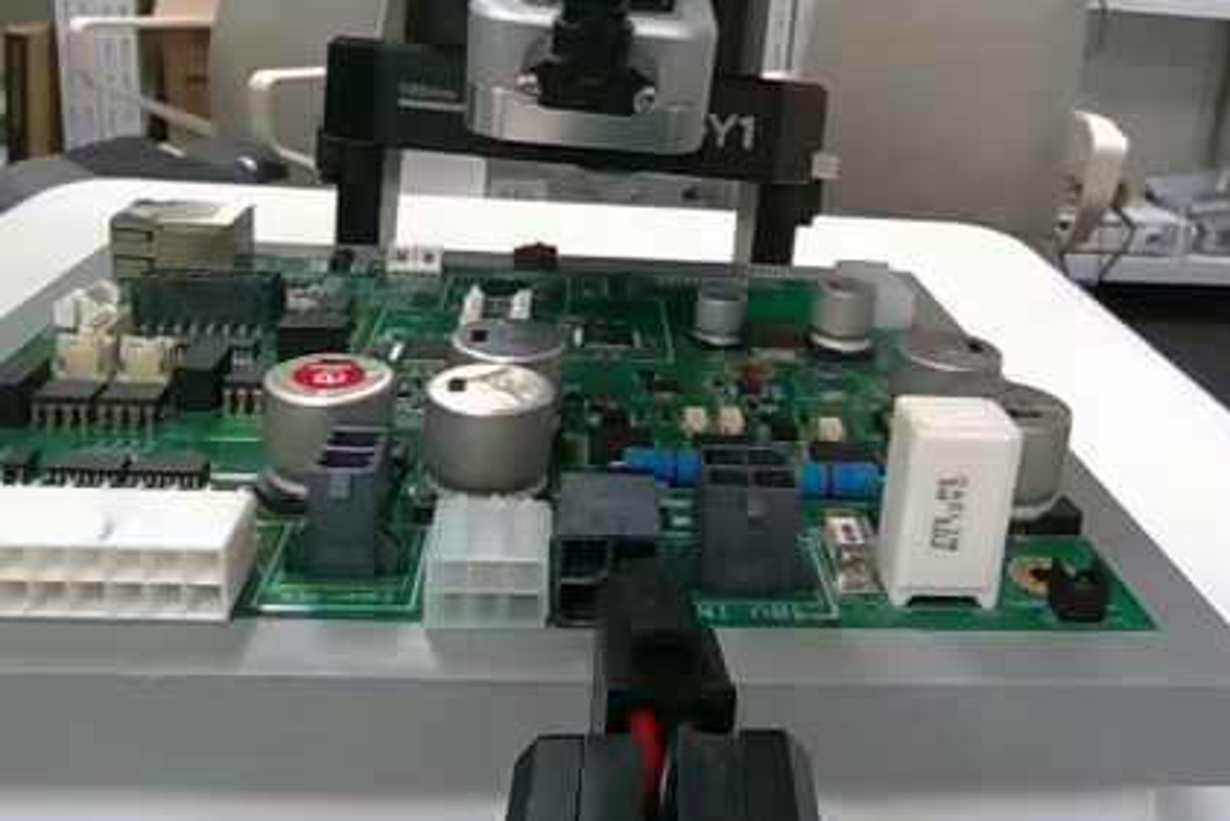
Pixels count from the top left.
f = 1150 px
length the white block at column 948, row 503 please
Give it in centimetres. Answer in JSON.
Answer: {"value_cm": 2.5}
